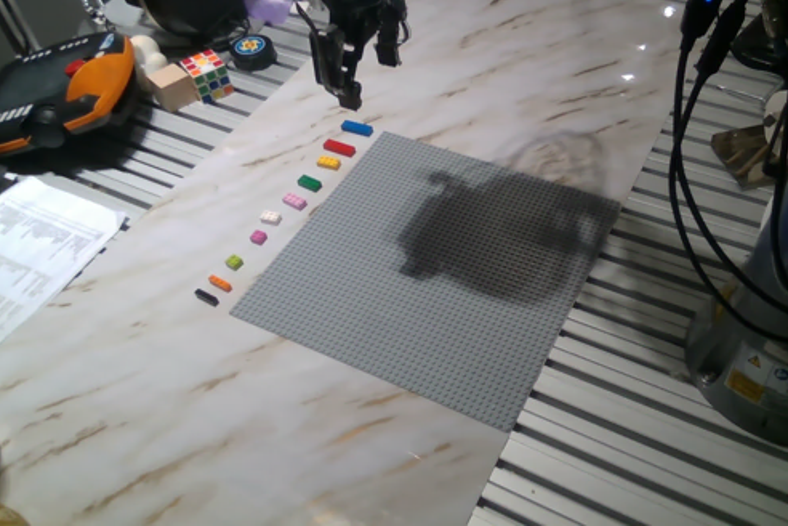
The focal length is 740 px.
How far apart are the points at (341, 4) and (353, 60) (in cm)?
6.2
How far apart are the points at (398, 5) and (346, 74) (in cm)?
11.2
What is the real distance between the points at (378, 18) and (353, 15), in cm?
3.9
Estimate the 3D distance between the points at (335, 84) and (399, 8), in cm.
13.3
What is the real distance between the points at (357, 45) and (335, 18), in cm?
3.6
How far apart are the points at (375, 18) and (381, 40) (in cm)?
6.3
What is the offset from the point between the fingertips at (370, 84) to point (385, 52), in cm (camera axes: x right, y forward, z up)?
1.5, 1.5, 4.0
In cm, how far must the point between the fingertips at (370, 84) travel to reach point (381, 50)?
4.6
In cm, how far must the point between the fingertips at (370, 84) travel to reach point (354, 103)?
5.0
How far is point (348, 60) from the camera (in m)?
0.768
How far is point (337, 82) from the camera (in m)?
0.756
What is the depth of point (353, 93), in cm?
79.3
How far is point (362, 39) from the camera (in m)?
0.765
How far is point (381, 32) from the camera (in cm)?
83.8
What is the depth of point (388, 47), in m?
0.848
